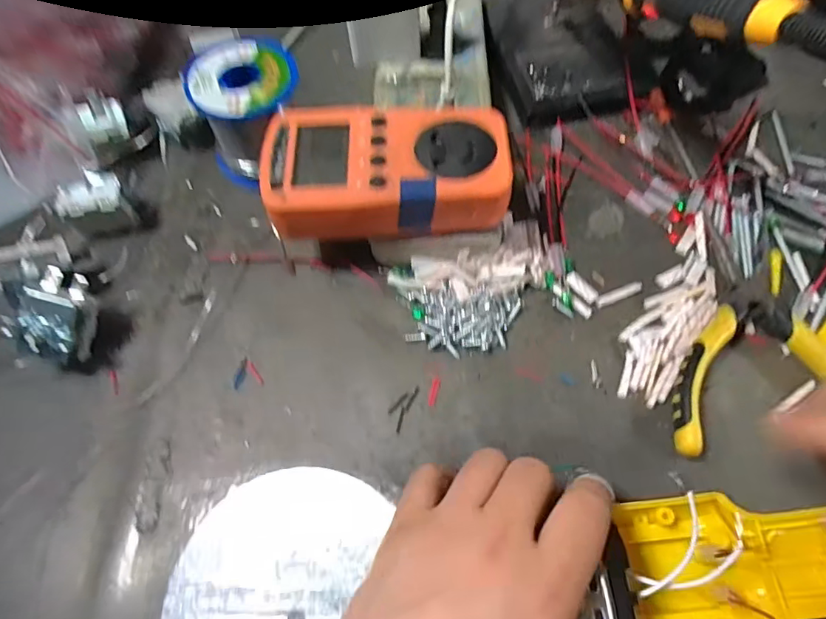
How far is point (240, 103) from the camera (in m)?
0.306
